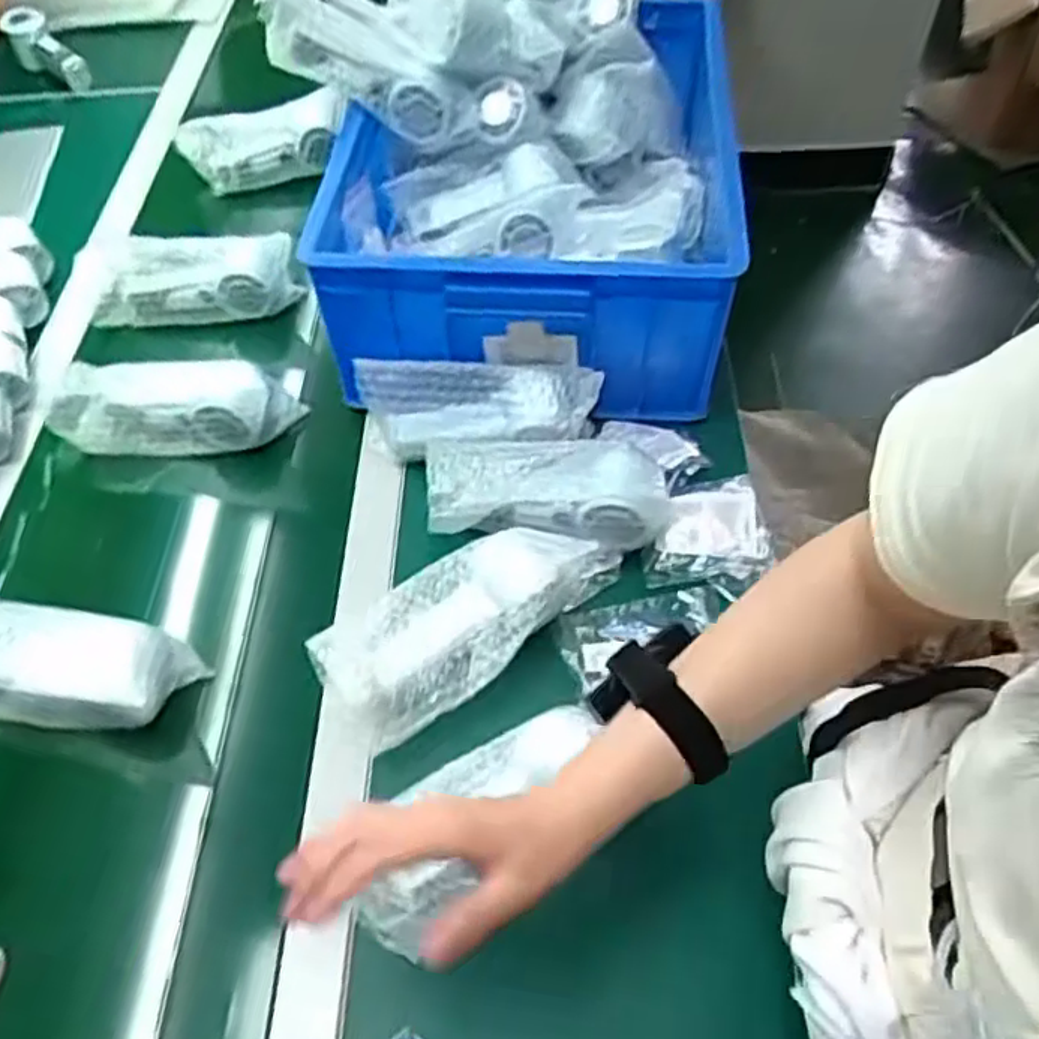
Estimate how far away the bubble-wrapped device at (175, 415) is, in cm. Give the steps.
Opposite edges: (46, 411), (307, 406)
True size ~ 23.3 cm
Apparent size = sqrt((307 - 46)**2 + (411 - 406)**2) = 261 px
Focal length ~ 850 px
Depth = focal length * true size / apparent size = 850 * 23.3 / 261 = 75.9 cm
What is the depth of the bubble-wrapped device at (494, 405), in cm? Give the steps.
Opposite edges: (356, 384), (601, 384)
True size ~ 20.7 cm
Apparent size = 601 - 356 = 245 px
Depth = focal length * true size / apparent size = 850 * 20.7 / 245 = 71.8 cm
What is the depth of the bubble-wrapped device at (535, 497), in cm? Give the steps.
Opposite edges: (426, 478), (670, 500)
True size ~ 19.2 cm
Apparent size = sqrt((670 - 426)**2 + (500 - 478)**2) = 245 px
Depth = focal length * true size / apparent size = 850 * 19.2 / 245 = 66.6 cm
